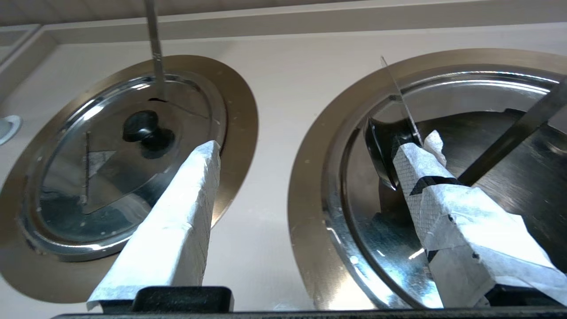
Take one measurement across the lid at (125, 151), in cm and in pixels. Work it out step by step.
True size: about 22.4 cm
Endpoints: (33, 246), (193, 82)
Apparent size = sqrt((193 - 33)^2 + (246 - 82)^2) = 229 px
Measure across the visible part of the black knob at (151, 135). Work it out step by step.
True size: about 5.5 cm
Endpoints: (128, 117), (168, 149)
Apparent size = sqrt((168 - 128)^2 + (149 - 117)^2) = 51 px
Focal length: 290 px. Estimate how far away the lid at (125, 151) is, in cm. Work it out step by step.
Distance from the camera = focal length * true size / apparent size = 290 * 22.4 / 229 = 28.4 cm
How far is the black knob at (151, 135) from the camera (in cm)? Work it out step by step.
Distance from the camera = focal length * true size / apparent size = 290 * 5.5 / 51 = 31.3 cm
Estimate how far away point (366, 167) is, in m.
0.231
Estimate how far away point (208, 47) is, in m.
0.385
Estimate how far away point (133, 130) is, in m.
0.290
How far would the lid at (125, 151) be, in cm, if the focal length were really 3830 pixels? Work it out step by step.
Distance from the camera = focal length * true size / apparent size = 3830 * 22.4 / 229 = 374.6 cm
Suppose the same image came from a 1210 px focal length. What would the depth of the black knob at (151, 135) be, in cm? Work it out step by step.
Distance from the camera = focal length * true size / apparent size = 1210 * 5.5 / 51 = 130.5 cm
